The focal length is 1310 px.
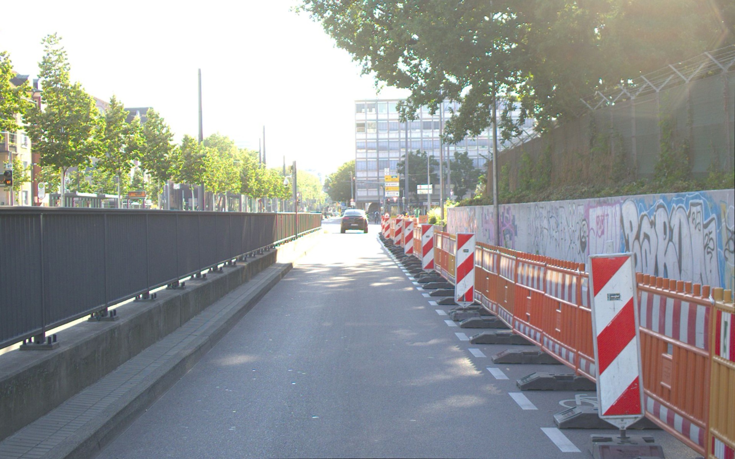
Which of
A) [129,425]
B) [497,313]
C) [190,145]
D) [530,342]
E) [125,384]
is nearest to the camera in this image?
[129,425]

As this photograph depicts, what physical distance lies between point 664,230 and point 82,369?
12.3 metres

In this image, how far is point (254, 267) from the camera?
24919 millimetres

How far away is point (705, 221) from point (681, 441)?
8.93 metres

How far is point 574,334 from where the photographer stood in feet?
41.1

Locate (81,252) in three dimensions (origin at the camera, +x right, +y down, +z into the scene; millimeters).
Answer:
(-2278, 218, 10548)

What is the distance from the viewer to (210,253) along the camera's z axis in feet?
63.6

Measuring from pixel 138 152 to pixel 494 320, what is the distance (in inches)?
1344

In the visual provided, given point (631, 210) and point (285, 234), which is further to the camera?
point (285, 234)

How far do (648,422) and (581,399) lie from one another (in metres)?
3.06

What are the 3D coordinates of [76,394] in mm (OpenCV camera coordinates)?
(-2067, 1210, 9389)

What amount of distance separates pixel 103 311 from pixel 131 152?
130 ft

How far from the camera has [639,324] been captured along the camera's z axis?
826cm

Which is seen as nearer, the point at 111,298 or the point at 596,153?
the point at 111,298

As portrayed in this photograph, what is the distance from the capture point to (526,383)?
40.5 feet

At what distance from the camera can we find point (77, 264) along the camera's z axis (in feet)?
34.0

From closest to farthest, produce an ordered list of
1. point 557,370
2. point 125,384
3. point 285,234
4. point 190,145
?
point 125,384 < point 557,370 < point 285,234 < point 190,145

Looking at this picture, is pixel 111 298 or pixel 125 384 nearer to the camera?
pixel 125 384

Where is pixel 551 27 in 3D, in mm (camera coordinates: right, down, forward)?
(5233, -5502, 36752)

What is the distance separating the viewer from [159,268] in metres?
14.5

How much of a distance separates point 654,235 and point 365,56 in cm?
3019

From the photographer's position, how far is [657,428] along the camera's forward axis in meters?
9.22

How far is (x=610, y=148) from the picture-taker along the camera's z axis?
32381 millimetres
